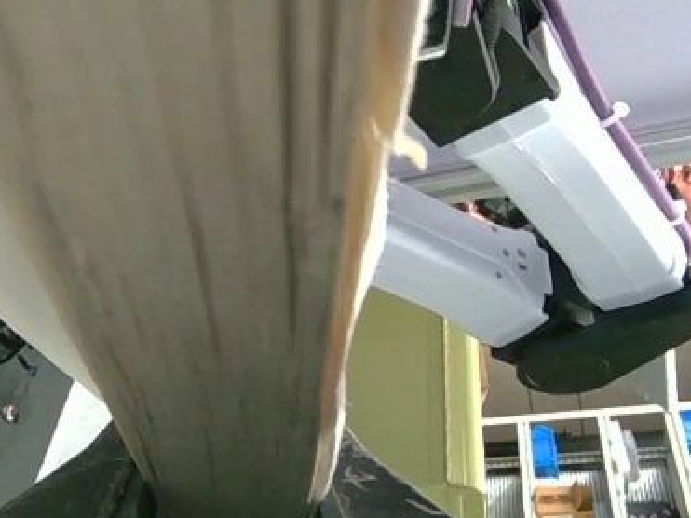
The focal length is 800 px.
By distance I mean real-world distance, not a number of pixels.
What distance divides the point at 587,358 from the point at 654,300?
0.184 ft

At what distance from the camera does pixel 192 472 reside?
0.306 ft

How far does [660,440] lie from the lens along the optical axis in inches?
166.84

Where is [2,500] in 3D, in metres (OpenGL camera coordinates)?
(-0.038, -0.027, -0.084)

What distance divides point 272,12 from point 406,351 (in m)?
0.744

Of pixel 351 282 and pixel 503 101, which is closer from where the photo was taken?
pixel 351 282

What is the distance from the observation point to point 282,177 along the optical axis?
6.5 cm

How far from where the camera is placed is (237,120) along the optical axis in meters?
0.062

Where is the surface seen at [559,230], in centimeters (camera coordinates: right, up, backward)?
(11.2, 1.5, -44.4)

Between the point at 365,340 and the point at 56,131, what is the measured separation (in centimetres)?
75.3

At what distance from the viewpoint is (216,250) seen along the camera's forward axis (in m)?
0.071

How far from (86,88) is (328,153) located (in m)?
0.020

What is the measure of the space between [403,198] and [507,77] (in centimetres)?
13.5

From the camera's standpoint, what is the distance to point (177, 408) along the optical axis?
8.6 cm

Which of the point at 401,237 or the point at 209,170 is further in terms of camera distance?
the point at 401,237

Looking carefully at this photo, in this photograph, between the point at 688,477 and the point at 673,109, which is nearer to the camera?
the point at 673,109

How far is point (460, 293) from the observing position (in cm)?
49.4

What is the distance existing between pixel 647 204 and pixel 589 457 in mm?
4057

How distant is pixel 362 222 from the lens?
6.7 cm

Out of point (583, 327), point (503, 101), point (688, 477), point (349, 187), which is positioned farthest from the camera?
point (688, 477)

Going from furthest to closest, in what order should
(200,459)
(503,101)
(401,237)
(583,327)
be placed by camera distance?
(583,327)
(401,237)
(503,101)
(200,459)

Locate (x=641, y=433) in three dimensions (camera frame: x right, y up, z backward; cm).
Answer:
(150.2, -90.0, -429.0)

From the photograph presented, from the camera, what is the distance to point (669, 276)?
475mm
